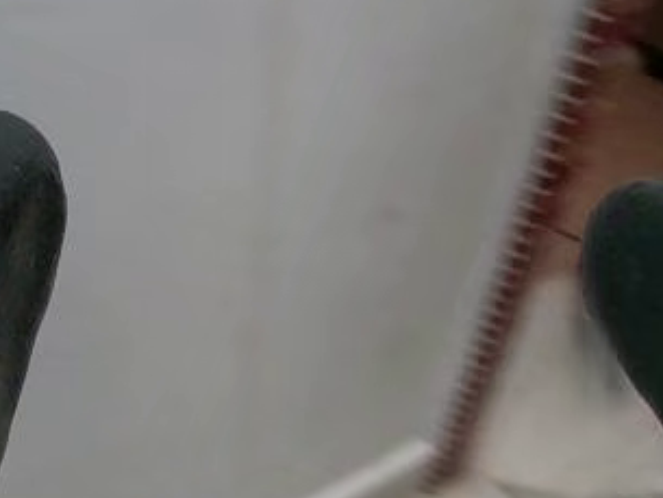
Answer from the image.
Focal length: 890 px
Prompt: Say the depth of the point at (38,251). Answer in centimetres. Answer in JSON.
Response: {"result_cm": 9.1}

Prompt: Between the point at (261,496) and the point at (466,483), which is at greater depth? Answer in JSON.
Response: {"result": "point at (466,483)"}

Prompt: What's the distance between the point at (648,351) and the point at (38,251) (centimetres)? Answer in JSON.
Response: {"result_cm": 6.5}

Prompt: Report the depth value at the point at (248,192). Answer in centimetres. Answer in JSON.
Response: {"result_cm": 60.0}

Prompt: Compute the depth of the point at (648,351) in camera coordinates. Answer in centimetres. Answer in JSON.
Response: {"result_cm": 9.8}

